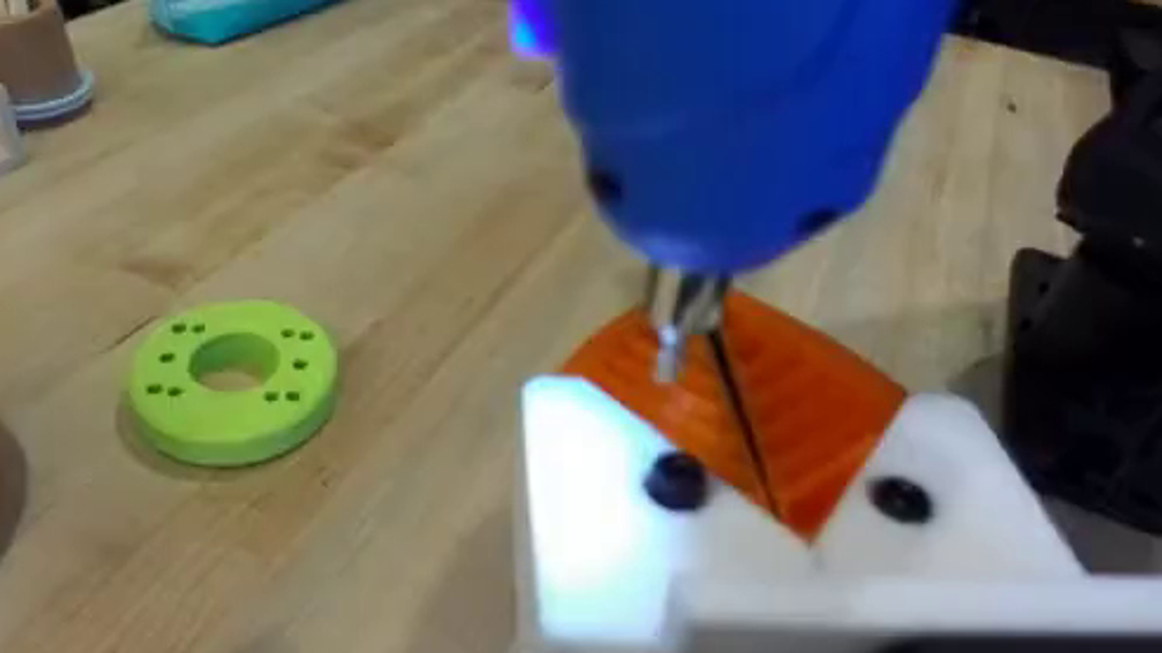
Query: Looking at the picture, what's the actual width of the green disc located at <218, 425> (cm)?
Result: The green disc located at <218, 425>: about 8.4 centimeters.
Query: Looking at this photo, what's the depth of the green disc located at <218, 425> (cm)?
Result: Approximately 34.5 centimeters.
